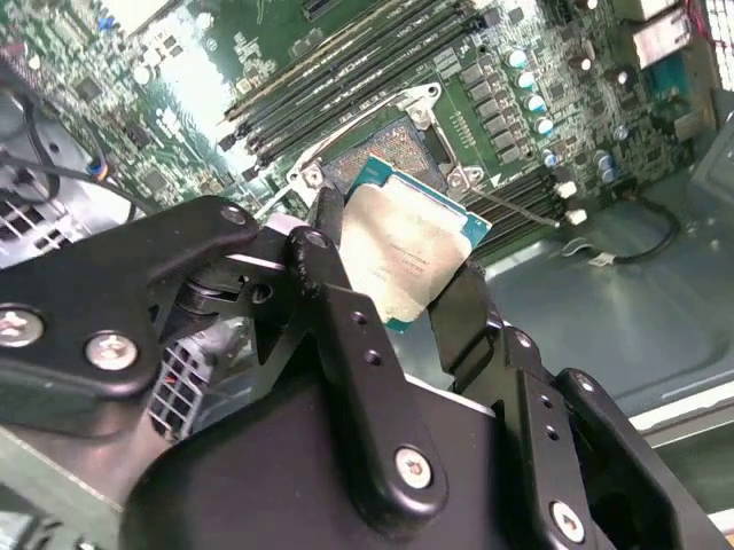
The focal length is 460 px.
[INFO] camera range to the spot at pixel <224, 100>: 253 mm
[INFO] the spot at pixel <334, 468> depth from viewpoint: 65 mm
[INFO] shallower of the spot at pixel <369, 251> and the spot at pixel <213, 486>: the spot at pixel <213, 486>
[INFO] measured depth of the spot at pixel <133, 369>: 60 mm
